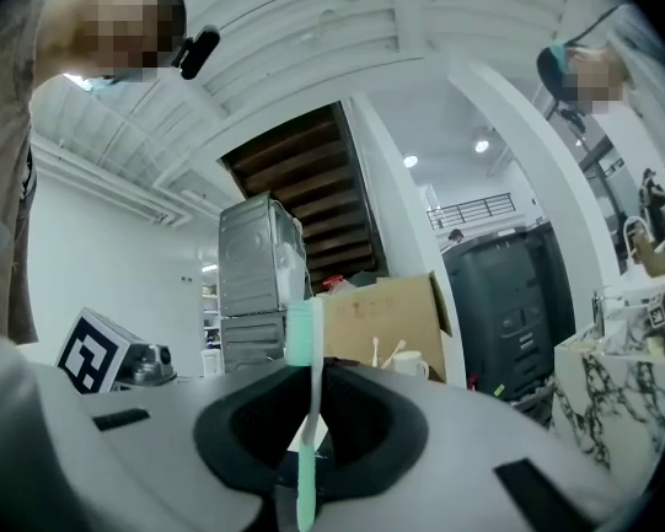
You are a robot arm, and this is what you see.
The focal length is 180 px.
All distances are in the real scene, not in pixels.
spatial distance the point at column 153, row 333 to the point at column 471, row 340 = 2.9 meters
the point at column 215, row 108 vs the point at column 216, row 176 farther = the point at column 216, row 176
the point at column 278, row 253 to the point at column 318, row 161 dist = 1.1 meters
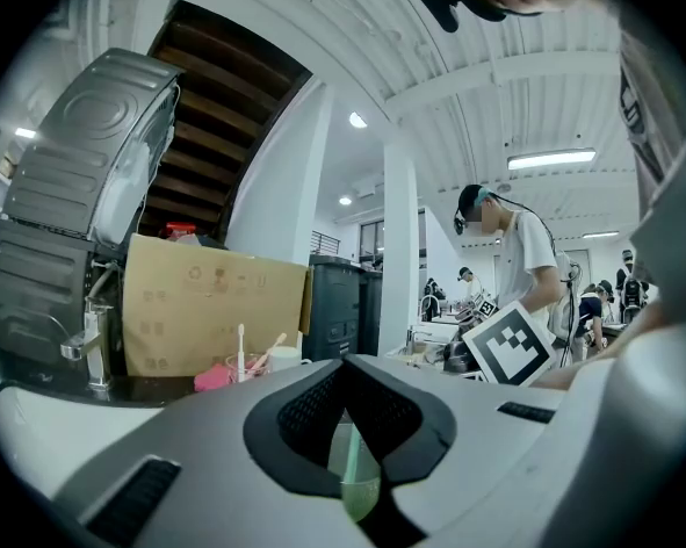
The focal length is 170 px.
spatial distance the point at column 373, row 216 to the point at column 245, row 245 = 4.2 meters
the point at column 245, row 245 vs the point at column 362, row 231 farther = the point at column 362, row 231
the point at column 252, row 193 to the point at column 362, row 231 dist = 4.0 meters
